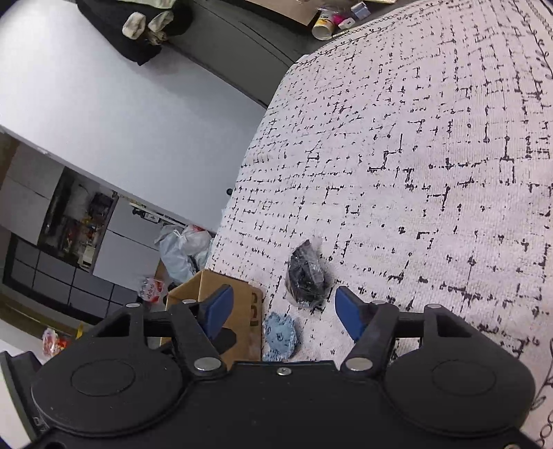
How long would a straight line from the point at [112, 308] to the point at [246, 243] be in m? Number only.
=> 2.99
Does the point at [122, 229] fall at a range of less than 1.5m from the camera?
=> Nope
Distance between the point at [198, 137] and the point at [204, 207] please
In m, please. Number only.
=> 0.42
